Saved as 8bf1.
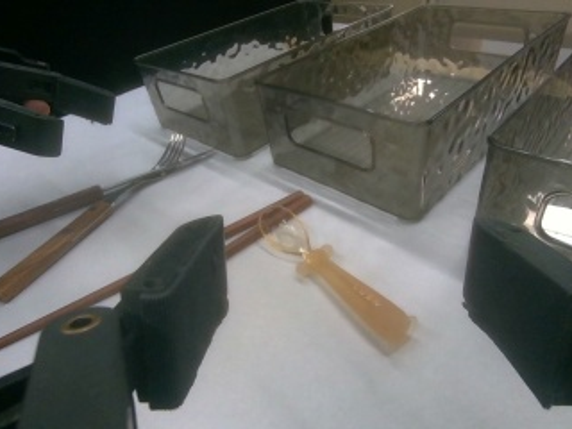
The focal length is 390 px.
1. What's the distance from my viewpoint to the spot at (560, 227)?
About 18.5 centimetres
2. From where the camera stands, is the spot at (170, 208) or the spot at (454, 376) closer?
The spot at (454, 376)
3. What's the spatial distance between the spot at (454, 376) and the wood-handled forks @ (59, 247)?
About 27.7 centimetres
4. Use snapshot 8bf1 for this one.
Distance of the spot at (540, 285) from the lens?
About 6.7 centimetres
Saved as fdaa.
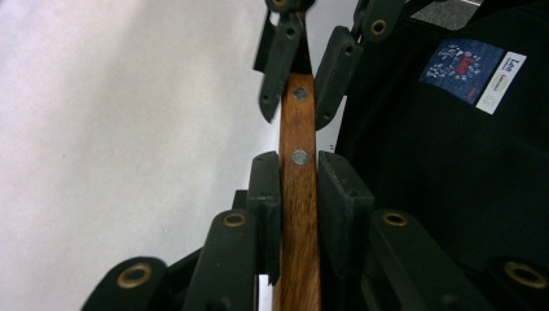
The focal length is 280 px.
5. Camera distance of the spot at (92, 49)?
About 16.8 centimetres
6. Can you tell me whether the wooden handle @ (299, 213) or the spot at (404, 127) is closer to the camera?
The wooden handle @ (299, 213)
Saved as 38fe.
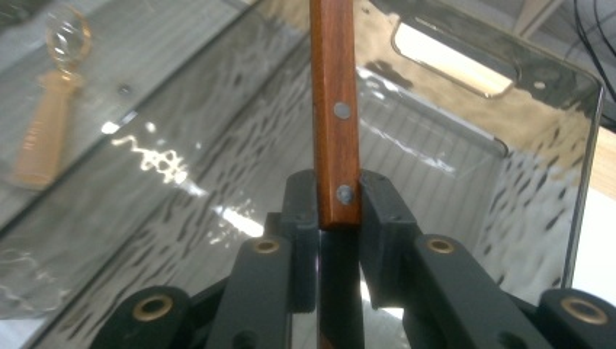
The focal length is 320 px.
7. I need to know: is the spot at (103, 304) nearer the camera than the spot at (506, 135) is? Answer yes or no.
Yes
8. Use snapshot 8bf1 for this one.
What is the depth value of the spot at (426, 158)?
About 23.4 centimetres
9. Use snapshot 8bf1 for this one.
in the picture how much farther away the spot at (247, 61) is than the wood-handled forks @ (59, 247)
About 21.4 centimetres
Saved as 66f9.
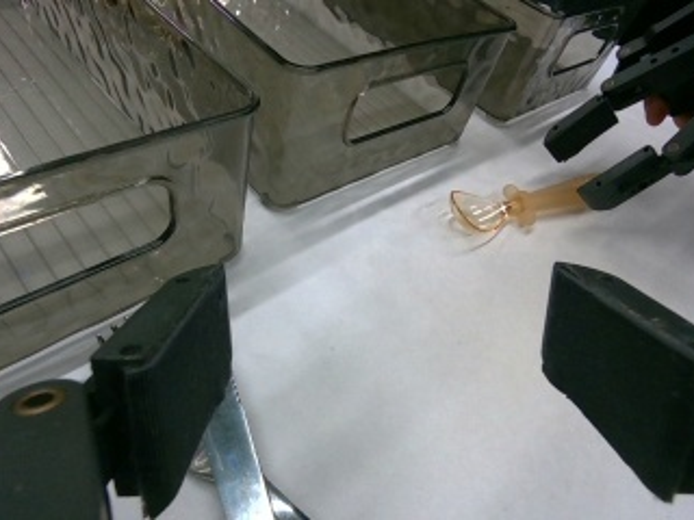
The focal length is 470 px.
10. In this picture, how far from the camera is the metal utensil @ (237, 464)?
About 14.7 centimetres
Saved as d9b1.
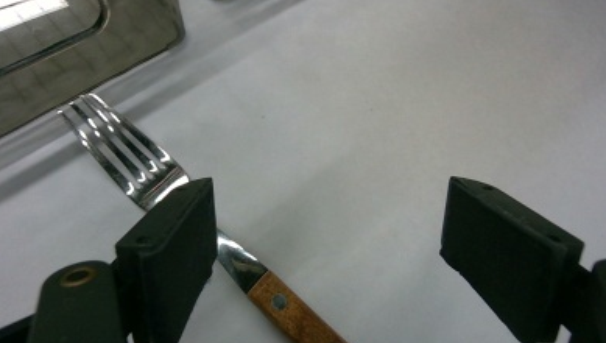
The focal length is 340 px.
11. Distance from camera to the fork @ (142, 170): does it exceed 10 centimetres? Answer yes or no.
Yes
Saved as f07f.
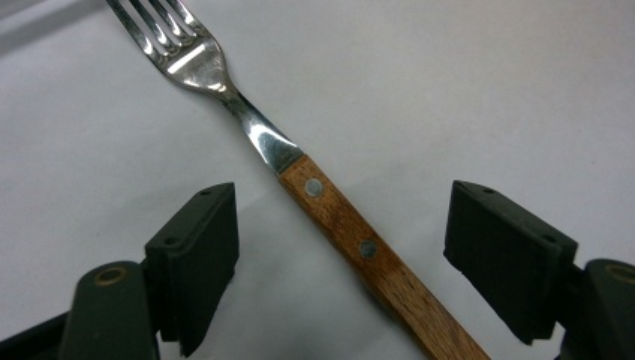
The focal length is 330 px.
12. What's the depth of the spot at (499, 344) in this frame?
About 11.7 centimetres
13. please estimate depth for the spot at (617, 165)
About 13.7 centimetres
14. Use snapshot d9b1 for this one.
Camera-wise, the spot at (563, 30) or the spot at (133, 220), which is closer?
The spot at (133, 220)
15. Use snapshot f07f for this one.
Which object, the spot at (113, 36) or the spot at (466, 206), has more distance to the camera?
The spot at (113, 36)
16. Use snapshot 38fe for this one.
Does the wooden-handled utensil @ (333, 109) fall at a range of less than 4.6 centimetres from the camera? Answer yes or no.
No
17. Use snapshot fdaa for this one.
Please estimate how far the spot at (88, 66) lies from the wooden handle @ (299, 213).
About 15.9 centimetres
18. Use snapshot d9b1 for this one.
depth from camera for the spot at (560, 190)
About 17.6 centimetres
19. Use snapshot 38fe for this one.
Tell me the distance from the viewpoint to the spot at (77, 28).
About 23.4 centimetres
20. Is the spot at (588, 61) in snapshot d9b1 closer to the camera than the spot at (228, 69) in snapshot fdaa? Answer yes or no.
No
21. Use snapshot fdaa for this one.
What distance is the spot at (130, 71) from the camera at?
About 16.7 centimetres
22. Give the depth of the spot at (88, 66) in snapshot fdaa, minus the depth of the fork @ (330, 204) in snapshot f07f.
5.7 centimetres
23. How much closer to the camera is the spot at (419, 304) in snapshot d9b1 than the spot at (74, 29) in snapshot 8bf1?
39.9 centimetres
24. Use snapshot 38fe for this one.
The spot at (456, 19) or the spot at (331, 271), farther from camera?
The spot at (456, 19)
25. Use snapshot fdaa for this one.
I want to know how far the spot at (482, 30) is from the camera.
About 22.3 centimetres
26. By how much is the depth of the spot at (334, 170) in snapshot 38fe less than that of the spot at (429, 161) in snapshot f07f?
2.8 centimetres
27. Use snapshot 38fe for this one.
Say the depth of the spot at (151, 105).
About 13.8 centimetres
